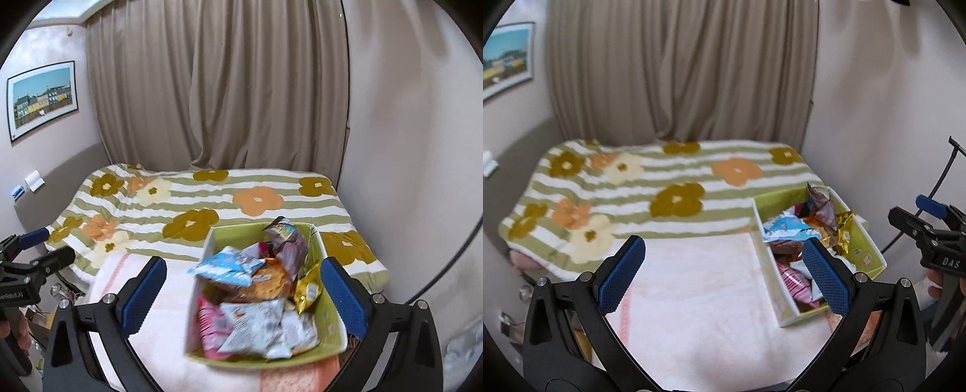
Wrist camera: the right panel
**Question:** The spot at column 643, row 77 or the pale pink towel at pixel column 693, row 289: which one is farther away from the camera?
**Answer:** spot at column 643, row 77

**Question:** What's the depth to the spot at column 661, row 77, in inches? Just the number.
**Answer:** 40.8

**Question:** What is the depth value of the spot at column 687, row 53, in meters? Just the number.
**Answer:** 1.002

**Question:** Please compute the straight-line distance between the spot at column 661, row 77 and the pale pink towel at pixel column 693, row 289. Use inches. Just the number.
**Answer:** 47.6

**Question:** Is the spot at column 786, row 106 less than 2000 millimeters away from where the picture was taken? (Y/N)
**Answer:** Y.

